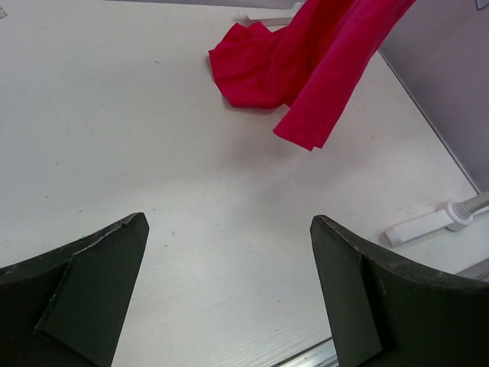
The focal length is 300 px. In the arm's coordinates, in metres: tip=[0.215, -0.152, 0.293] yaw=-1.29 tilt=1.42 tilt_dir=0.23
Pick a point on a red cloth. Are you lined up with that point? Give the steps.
Red cloth: at (308, 65)
Going straight down, the gripper lands at: (167, 303)
Offset right in the picture ~ 0.172 m
Offset up in the picture ~ 0.361 m
Picture right, in the arm's axes = (cos(yaw), sin(yaw)) = (cos(-1.29), sin(-1.29)) = (0.277, -0.961)
Picture up, in the arm's axes = (-sin(yaw), cos(yaw)) = (0.961, 0.277)
Move = offset right * picture right + offset up * picture up = 0.172 * (0.277, -0.961) + 0.361 * (0.961, 0.277) = (0.395, -0.065) m
New position = tip + move = (0.215, -0.152) + (0.395, -0.065) = (0.610, -0.217) m
Length of the move = sqrt(0.395**2 + (-0.065)**2) = 0.400 m
Lined up (within 0.02 m)? 0.400 >= 0.02, so no
